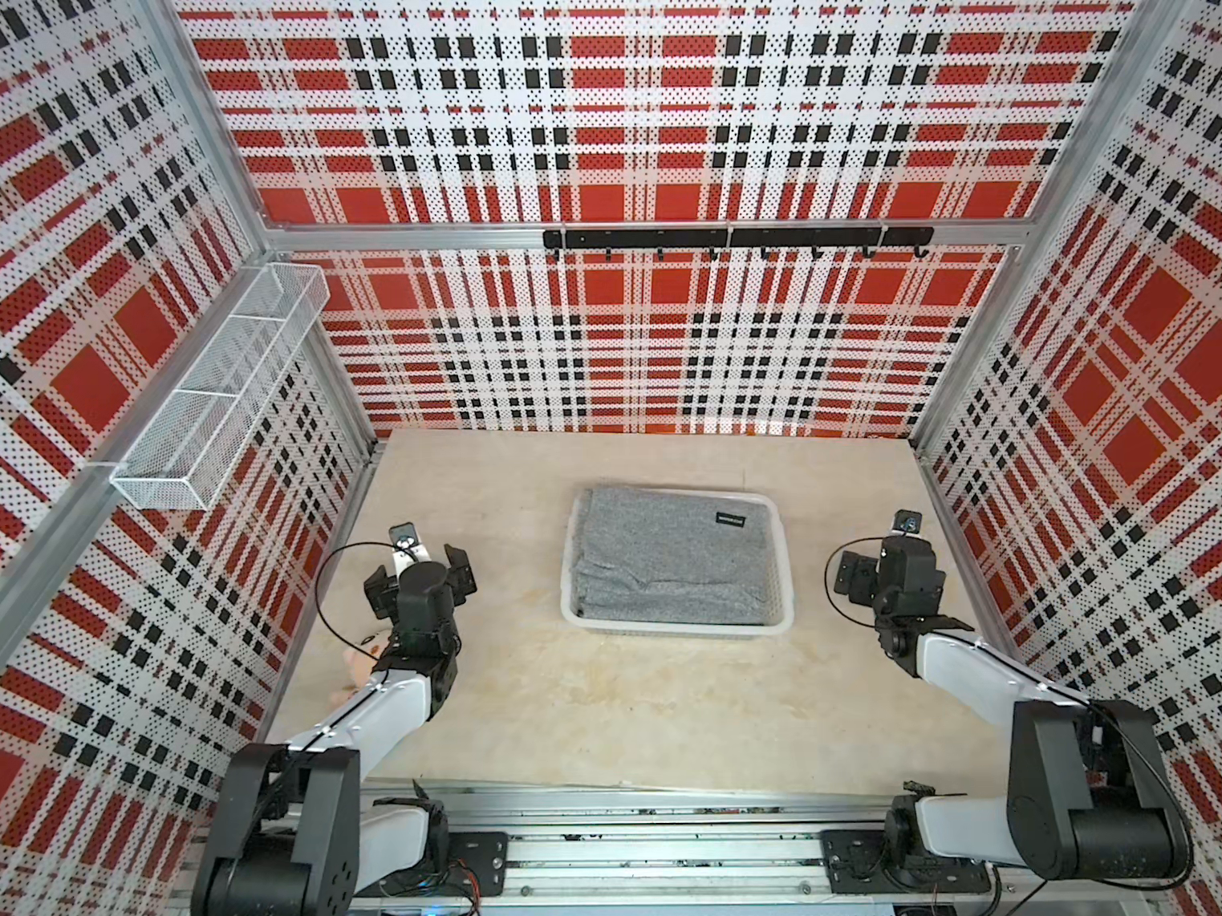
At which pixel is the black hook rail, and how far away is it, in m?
(606, 241), 0.906 m
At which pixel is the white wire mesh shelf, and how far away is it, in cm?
(185, 456), 70.1 cm
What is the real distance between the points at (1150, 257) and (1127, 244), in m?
0.047
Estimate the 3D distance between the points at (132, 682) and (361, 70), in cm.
80.6
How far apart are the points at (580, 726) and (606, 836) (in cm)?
15.0
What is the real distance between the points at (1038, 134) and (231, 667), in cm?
138.1
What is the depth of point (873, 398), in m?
1.211
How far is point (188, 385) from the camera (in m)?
0.721
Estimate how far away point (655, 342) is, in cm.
111.9
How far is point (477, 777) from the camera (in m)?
0.830
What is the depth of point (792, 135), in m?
0.823
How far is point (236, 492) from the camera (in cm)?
86.6
